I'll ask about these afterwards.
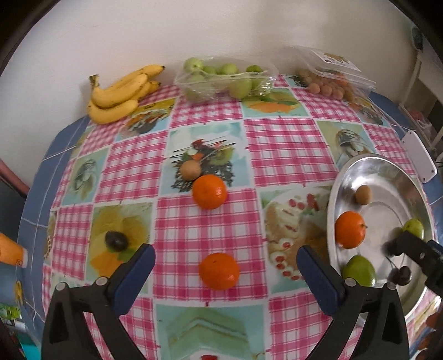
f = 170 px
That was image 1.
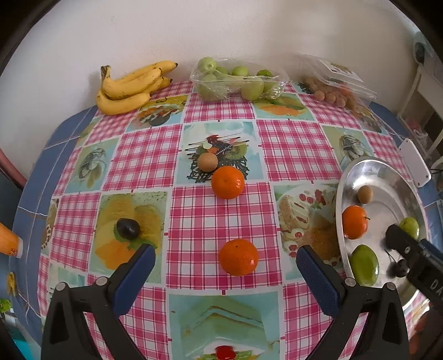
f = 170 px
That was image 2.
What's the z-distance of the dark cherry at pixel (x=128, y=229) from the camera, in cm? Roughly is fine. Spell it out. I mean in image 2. seventeen centimetres
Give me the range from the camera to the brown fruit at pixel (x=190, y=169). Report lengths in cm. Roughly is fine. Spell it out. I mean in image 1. twenty centimetres
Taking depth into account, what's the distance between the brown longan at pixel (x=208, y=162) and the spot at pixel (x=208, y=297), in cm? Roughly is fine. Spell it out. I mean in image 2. fifteen centimetres
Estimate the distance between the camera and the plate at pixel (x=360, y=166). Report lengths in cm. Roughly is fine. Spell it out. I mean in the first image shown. seventeen centimetres
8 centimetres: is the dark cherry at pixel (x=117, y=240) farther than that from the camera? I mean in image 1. yes
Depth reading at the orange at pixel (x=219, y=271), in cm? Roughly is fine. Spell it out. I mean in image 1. fourteen centimetres
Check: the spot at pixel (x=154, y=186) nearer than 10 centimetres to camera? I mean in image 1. no
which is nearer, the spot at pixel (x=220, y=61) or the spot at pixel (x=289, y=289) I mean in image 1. the spot at pixel (x=289, y=289)
